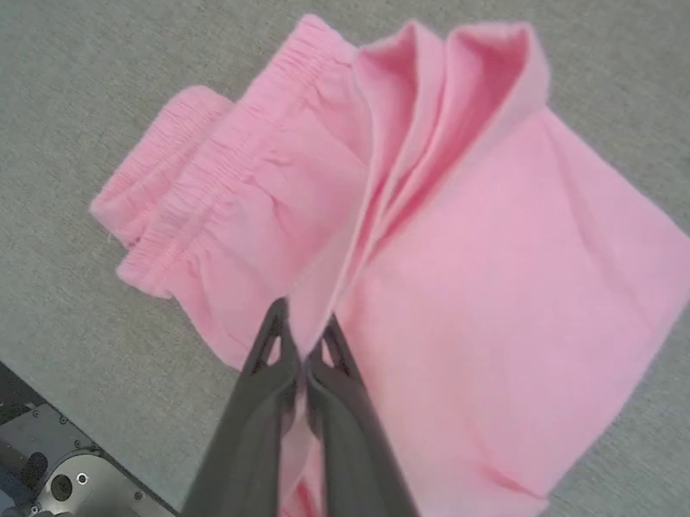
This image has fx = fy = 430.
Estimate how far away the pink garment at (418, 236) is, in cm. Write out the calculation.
True size ~ 18.0 cm
Edges: (252, 84), (613, 416)
Size in the image = sqrt((613 - 252)**2 + (416 - 84)**2) = 490 px
Depth = focal length * true size / size in the image = 430 * 18.0 / 490 = 15.8 cm
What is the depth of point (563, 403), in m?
0.151
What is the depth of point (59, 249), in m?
0.203
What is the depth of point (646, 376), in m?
0.154
